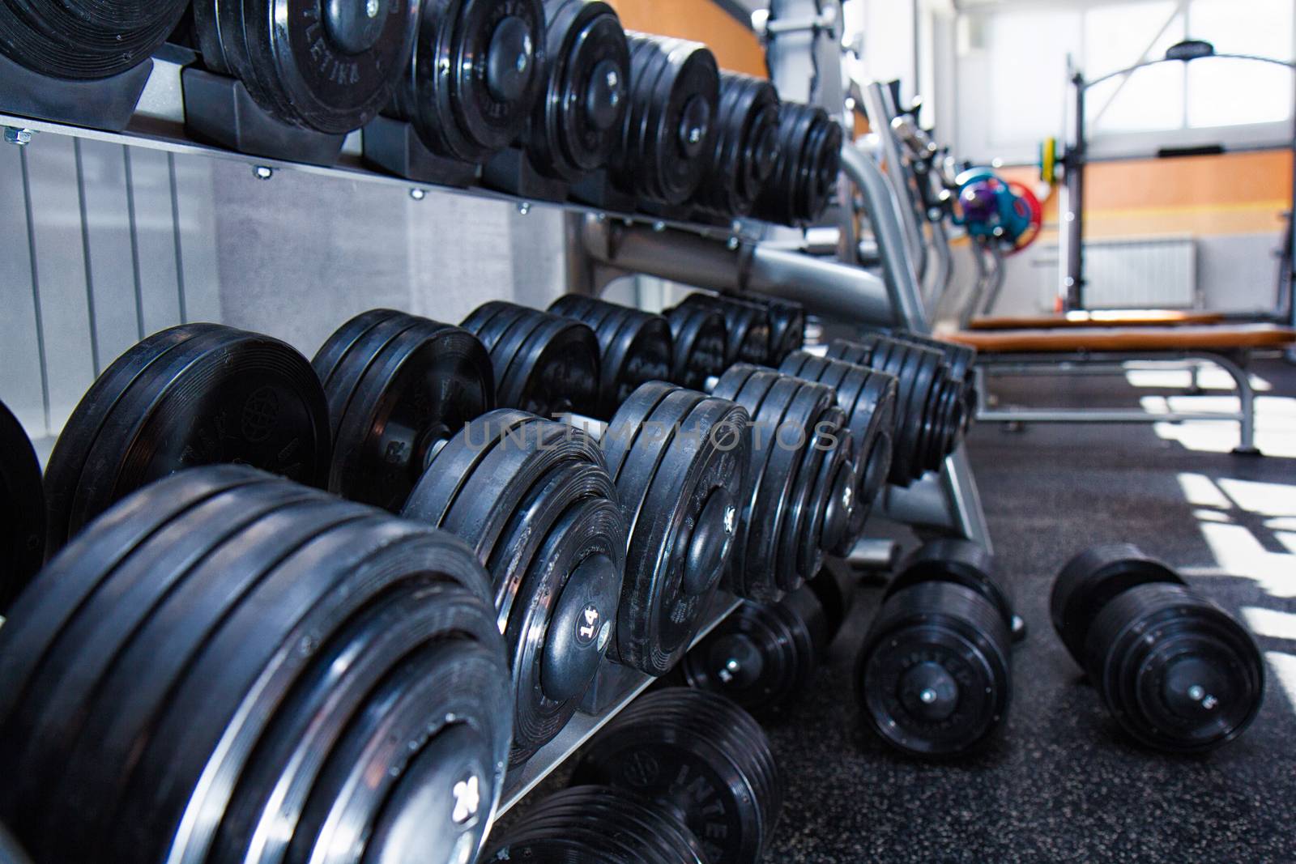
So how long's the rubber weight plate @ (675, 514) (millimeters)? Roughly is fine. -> 220
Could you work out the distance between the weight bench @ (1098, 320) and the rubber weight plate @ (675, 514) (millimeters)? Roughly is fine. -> 2623
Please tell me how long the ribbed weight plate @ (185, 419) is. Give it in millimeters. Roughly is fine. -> 197
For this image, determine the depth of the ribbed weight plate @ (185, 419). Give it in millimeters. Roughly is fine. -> 928
